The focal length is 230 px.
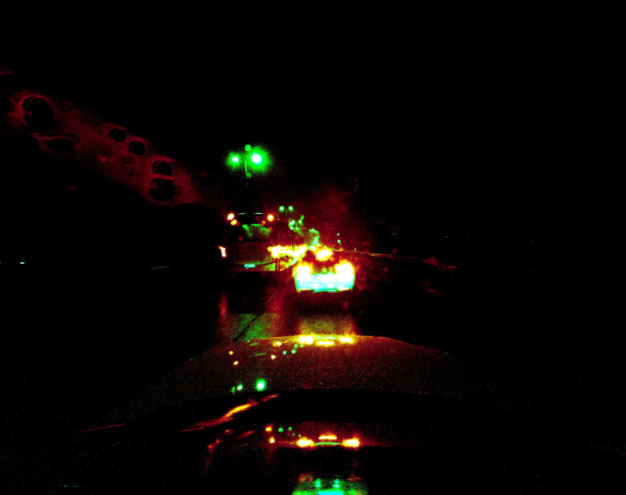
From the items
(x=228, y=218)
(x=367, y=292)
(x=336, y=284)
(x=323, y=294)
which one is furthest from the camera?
(x=228, y=218)

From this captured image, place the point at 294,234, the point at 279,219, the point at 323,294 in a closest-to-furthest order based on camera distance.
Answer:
the point at 323,294 → the point at 279,219 → the point at 294,234

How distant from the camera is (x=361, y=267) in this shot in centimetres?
1667

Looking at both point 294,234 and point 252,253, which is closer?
point 252,253

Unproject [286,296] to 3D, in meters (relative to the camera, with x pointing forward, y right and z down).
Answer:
(7.31, -0.97, 1.56)

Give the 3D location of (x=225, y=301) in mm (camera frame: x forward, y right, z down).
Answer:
(10602, -4177, 2479)

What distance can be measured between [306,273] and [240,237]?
5464mm

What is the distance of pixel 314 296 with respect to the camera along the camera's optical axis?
6307mm

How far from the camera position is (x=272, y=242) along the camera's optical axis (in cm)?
1067

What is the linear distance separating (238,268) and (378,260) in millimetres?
15353

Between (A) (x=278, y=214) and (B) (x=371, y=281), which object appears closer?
(B) (x=371, y=281)

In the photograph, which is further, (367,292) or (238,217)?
(238,217)

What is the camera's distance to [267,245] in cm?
1066

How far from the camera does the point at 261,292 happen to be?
10.6 meters

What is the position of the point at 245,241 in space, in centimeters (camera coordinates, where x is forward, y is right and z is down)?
(1063, -327, -23)

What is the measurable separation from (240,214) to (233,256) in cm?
196

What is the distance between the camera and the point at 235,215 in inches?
422

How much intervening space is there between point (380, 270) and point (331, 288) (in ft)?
30.8

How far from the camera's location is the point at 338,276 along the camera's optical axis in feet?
20.8

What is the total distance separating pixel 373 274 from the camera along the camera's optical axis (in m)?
12.3

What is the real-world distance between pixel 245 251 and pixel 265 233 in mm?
1195

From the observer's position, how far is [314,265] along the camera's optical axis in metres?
6.39

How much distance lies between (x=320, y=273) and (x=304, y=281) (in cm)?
48
